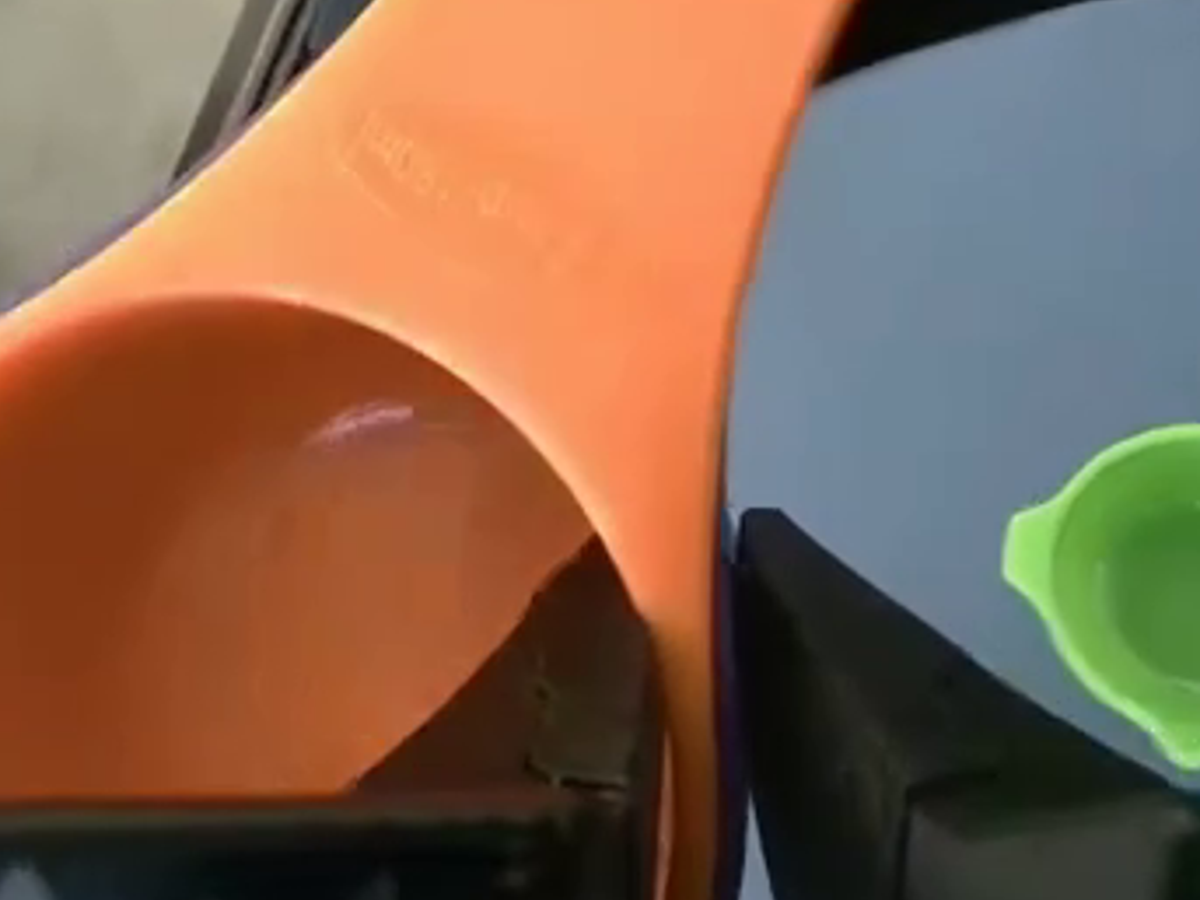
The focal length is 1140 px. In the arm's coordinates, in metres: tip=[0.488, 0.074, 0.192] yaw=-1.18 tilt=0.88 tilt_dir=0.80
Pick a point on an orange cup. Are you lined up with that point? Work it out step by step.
Orange cup: at (302, 495)
Where the gripper would land, going straight down: (695, 561)
Gap right in the image ≈ -0.041 m
Gap up in the image ≈ 0.009 m
Image right, in the arm's axes = (cos(yaw), sin(yaw)) = (cos(-1.18), sin(-1.18)) = (0.381, -0.925)
Image up, in the arm's axes = (-sin(yaw), cos(yaw)) = (0.925, 0.381)
Move = gap right × image right + gap up × image up = -0.041 × (0.381, -0.925) + 0.009 × (0.925, 0.381) = (-0.007, 0.041) m
New position = tip + move = (0.488, 0.074) + (-0.007, 0.041) = (0.481, 0.115) m
Distance to move = √((-0.007)² + 0.041²) = 0.042 m
Lined up (within 0.02 m)? 0.042 ≥ 0.02, so no
